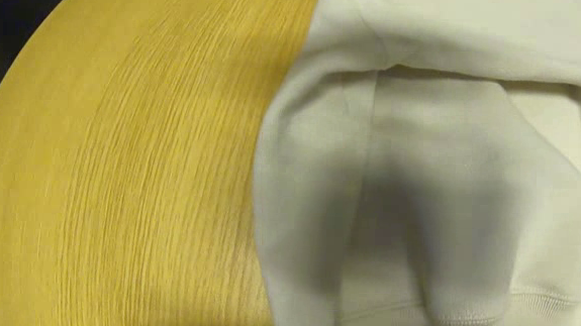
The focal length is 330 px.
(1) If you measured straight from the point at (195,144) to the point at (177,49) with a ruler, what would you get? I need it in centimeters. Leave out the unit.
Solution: 8.6
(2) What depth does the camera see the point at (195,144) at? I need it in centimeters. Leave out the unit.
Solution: 18.2
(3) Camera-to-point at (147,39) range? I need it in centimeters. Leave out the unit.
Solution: 21.7
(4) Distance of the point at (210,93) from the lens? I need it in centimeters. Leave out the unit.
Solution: 19.0
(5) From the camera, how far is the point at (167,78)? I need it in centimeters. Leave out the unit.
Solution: 20.0
